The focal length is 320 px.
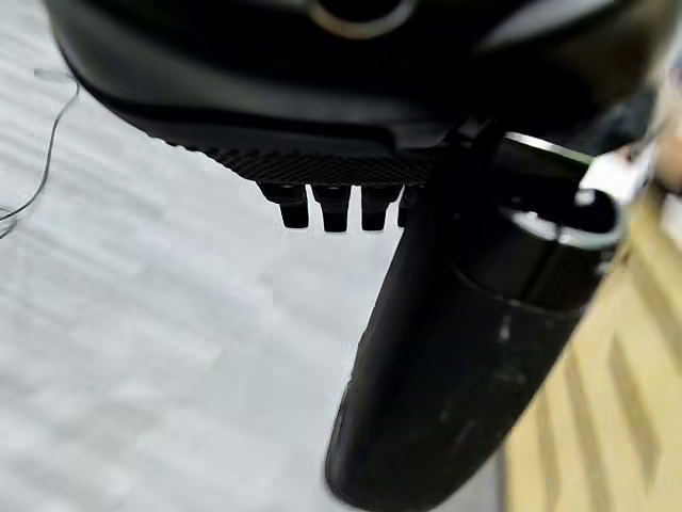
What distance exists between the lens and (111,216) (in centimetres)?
86.0

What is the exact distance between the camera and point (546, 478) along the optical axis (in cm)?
55.4

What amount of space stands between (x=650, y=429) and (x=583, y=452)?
11.7 centimetres

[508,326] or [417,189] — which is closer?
[508,326]

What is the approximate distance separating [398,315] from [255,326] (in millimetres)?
750

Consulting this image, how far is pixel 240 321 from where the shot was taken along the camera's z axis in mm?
758

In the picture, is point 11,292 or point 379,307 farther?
point 11,292

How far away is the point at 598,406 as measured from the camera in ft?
1.668

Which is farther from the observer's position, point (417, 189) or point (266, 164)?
point (417, 189)

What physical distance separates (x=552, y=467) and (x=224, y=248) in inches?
34.29

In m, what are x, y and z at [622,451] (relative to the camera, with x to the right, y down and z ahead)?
(0.364, 0.248, 0.442)

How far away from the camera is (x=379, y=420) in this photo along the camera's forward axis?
0.073 metres

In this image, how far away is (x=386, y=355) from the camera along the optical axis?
6.8 centimetres

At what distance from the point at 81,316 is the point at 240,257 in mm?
355

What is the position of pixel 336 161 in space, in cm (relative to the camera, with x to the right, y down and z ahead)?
(-0.5, -2.3, 6.9)

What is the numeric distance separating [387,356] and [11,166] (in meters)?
1.214

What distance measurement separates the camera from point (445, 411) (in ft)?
0.213

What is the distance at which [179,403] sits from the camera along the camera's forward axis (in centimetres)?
61.7

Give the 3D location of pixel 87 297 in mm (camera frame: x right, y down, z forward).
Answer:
(-588, 57, 705)

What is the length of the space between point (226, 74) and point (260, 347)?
74.1cm

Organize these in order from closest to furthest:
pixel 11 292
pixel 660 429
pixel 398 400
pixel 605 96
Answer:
1. pixel 605 96
2. pixel 398 400
3. pixel 660 429
4. pixel 11 292

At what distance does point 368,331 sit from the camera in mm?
80

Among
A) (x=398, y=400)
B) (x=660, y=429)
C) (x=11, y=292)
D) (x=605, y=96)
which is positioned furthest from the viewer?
(x=11, y=292)
